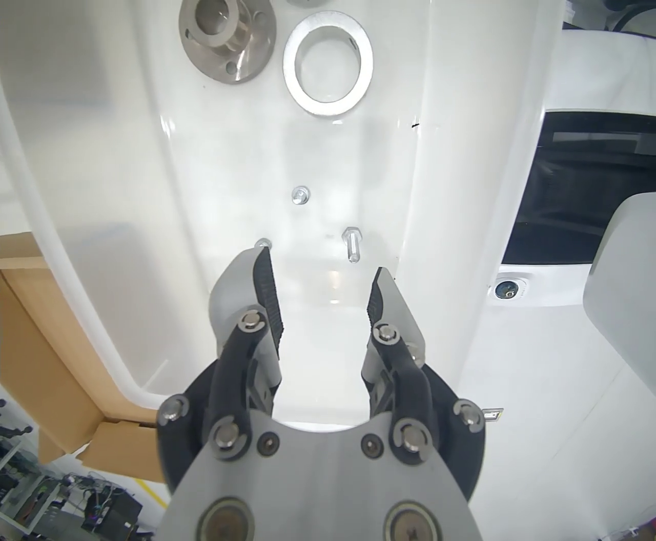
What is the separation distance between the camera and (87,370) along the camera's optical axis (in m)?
0.305

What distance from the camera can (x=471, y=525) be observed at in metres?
0.045

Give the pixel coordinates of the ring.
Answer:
(328,57)

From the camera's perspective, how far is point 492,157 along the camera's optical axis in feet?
0.511

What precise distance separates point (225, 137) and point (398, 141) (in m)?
0.117

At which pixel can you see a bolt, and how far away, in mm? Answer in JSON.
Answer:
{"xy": [352, 243], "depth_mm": 191}

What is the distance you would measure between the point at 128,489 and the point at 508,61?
3.974 m

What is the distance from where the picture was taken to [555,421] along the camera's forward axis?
1392 mm

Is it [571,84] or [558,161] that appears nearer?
[571,84]

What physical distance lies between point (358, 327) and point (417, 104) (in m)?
0.180

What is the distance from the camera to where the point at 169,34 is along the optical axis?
5.42 inches

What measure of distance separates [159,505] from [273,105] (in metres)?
3.983

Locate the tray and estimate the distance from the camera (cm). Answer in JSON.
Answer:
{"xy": [333, 152], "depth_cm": 16.4}

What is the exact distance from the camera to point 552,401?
1299 mm

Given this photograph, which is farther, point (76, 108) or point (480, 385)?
point (480, 385)

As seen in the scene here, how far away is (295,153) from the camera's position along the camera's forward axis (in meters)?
0.166

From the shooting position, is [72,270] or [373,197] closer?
[72,270]

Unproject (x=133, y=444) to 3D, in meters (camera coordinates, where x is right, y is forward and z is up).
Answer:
(-0.266, 0.328, -0.244)

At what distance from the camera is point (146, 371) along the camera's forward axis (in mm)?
156

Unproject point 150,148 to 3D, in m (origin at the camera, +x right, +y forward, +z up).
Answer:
(-0.123, 0.171, 0.091)

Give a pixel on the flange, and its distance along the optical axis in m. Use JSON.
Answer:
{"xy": [226, 38], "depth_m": 0.121}
